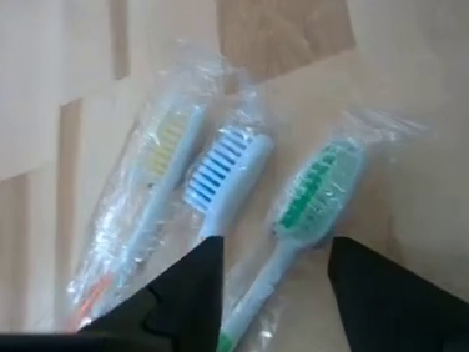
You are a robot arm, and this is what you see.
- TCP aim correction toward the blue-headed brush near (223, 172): 0.6 inches left and 0.6 inches up
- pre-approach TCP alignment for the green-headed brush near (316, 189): 0.4 inches right and 0.6 inches up
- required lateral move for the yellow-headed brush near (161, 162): Left
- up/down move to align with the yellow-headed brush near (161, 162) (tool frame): 0.4 inches up
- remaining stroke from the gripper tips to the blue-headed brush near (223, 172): 1.0 inches
